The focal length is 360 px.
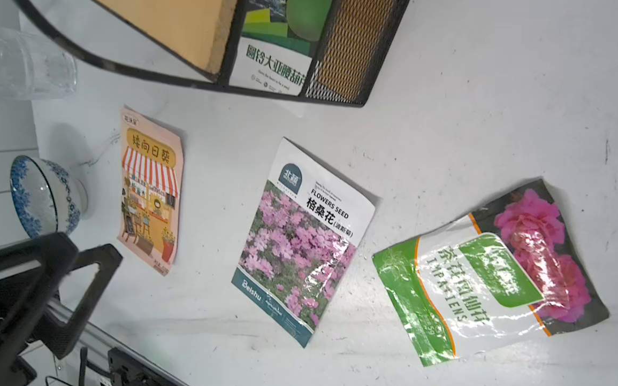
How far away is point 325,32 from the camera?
210 mm

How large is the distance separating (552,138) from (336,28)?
0.514 feet

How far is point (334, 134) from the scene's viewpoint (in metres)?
0.32

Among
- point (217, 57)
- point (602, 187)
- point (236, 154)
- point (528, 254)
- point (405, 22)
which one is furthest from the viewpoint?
point (236, 154)

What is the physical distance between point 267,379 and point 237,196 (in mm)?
203

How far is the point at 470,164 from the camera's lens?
0.856 ft

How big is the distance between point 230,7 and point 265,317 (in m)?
0.32

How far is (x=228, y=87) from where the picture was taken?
0.17 m

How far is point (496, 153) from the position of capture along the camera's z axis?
25.0cm

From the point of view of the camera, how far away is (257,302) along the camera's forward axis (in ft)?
1.33

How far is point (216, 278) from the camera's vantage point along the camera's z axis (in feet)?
1.44

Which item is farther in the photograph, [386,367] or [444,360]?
[386,367]

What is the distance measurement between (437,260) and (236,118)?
0.770ft

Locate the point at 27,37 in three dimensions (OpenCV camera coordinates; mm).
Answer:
(-341, -174, 497)

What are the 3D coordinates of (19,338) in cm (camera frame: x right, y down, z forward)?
(-12.6, 6.0, 16.7)

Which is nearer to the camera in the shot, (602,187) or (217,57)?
(217,57)

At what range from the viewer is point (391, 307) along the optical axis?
314mm

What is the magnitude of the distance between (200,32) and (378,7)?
0.438 feet

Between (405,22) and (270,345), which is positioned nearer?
(405,22)

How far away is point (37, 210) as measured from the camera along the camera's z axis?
57.4cm

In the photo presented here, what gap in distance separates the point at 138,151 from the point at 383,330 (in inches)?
14.05

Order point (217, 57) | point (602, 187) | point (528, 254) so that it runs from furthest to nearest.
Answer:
point (528, 254) → point (602, 187) → point (217, 57)

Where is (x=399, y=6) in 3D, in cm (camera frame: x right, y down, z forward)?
(6.6, -12.3, 26.4)
